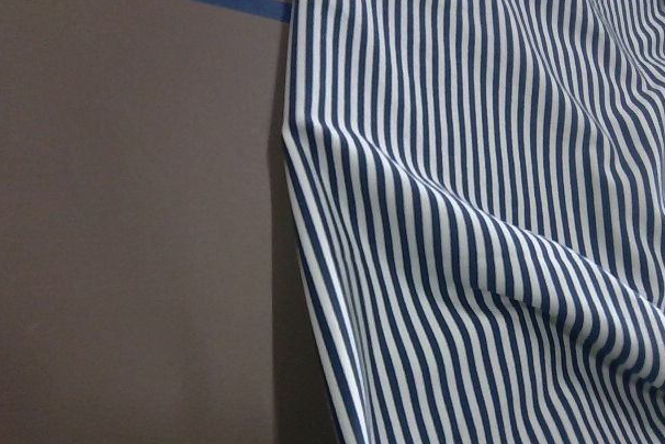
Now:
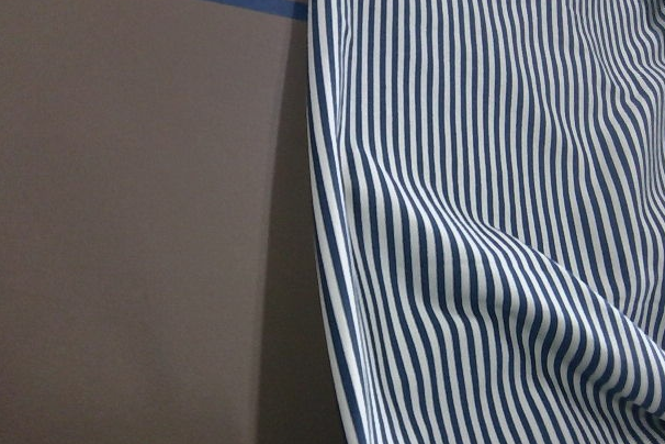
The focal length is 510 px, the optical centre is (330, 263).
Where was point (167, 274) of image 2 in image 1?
[70, 307]
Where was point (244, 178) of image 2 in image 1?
[172, 195]
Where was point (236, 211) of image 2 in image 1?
[160, 234]
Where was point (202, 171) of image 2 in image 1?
[122, 187]
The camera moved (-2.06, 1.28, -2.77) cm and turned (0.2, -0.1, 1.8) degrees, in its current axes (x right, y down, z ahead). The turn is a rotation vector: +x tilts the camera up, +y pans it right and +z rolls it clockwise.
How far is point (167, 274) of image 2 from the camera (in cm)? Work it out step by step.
Match in image 1: (70, 307)
Lens distortion: small
Corrected for the turn = (70, 307) rotated by (-0.2, 0.1, -1.8) degrees = (73, 317)
Parallax in x = 73 − 167 = -94 px
Pixels from centre = 73 − 330 = -257 px
Depth = (focal length × move right − pixels from centre × move ahead) ÷ parallax = (510 × (-2.06) − (-257) × (-2.77)) ÷ (-94) = (-1050.6 − 711.89) ÷ (-94) = -1762.49 ÷ (-94) = 18.7 cm
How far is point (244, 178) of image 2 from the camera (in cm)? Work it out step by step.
Match in image 1: (172, 195)
Lens distortion: small
Corrected for the turn = (172, 195) rotated by (-0.2, 0.1, -1.8) degrees = (171, 202)
Parallax in x = 171 − 244 = -73 px
Pixels from centre = 171 − 330 = -159 px
Depth = (focal length × move right − pixels from centre × move ahead) ÷ parallax = (510 × (-2.06) − (-159) × (-2.77)) ÷ (-73) = (-1050.6 − 440.43) ÷ (-73) = -1491.03 ÷ (-73) = 20.4 cm
